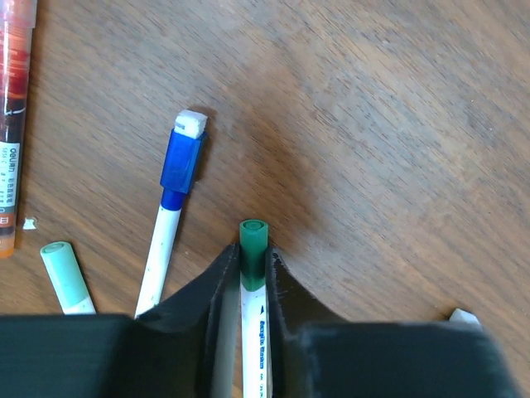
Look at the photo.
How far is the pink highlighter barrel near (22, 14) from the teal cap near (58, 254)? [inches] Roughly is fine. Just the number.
4

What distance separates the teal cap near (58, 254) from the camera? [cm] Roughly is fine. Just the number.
14

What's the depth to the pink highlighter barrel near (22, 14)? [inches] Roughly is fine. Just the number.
4

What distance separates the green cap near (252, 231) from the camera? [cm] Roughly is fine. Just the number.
13

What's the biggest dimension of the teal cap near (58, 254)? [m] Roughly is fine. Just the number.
0.03

